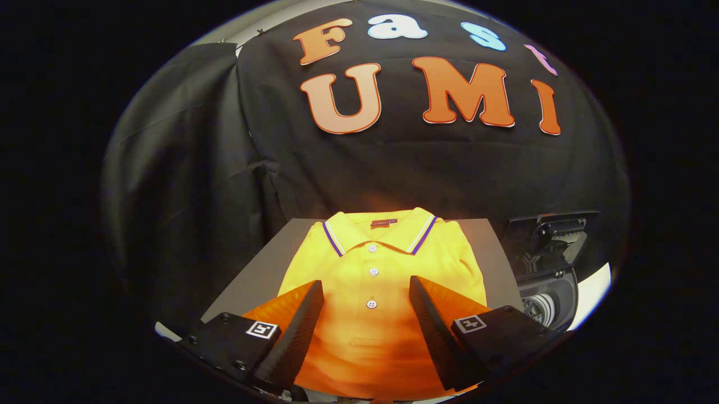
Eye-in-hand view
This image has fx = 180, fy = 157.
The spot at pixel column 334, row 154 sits 66.8 centimetres from the camera.
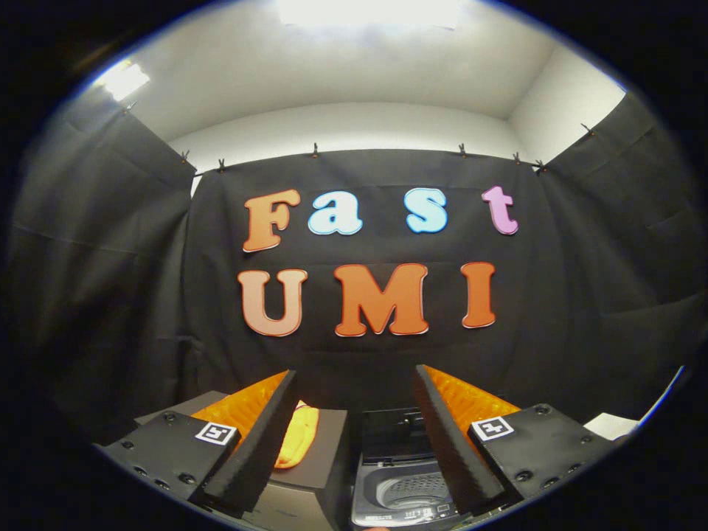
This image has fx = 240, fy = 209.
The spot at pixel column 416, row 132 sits 159.9 centimetres from the camera.
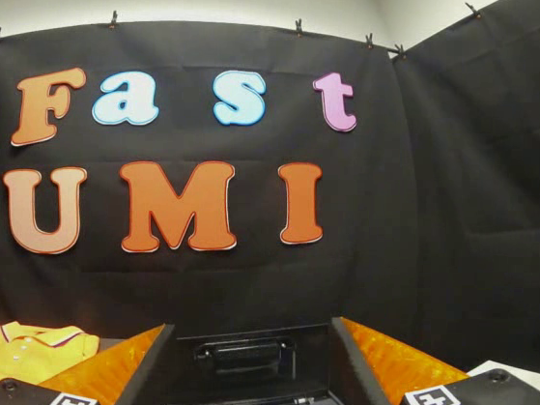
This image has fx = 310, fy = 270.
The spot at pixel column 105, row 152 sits 89.9 centimetres from the camera.
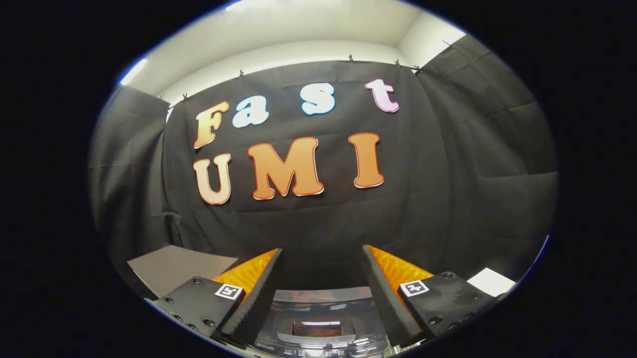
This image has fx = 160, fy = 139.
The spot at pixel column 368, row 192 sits 80.6 centimetres from the camera.
